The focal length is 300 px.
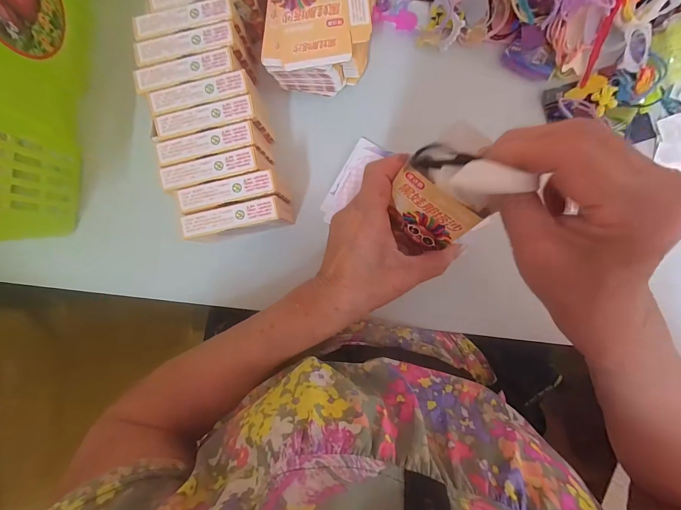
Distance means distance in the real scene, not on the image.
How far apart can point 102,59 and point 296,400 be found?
0.397m

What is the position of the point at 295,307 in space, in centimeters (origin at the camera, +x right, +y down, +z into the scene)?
(-3.6, 4.2, 24.0)

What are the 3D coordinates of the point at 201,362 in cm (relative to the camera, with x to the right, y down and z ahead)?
(-11.5, 9.0, 25.1)

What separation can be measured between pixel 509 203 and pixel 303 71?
0.733 feet

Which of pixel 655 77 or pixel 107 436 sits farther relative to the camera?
pixel 655 77

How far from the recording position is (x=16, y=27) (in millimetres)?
252

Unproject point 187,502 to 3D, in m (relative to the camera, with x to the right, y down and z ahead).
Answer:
(-0.085, 0.138, 0.169)

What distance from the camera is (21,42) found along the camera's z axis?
25.7 centimetres

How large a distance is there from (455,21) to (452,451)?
0.368m

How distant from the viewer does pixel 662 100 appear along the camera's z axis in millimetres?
304

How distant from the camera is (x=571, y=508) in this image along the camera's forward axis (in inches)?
7.03

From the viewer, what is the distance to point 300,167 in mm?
325

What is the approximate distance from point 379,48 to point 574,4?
17.2 cm

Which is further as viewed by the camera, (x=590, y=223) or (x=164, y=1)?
(x=164, y=1)

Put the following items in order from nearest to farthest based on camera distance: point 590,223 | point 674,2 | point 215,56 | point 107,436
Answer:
point 590,223 → point 107,436 → point 215,56 → point 674,2

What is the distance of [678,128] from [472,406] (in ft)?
1.126

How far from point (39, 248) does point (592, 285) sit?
0.461 metres

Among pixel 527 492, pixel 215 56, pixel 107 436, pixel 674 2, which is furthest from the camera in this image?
pixel 674 2

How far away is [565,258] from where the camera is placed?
0.149 metres

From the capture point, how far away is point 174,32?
261mm

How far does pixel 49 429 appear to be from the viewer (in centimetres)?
48.4

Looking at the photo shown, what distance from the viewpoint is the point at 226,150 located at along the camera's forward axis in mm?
264

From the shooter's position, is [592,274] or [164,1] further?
[164,1]
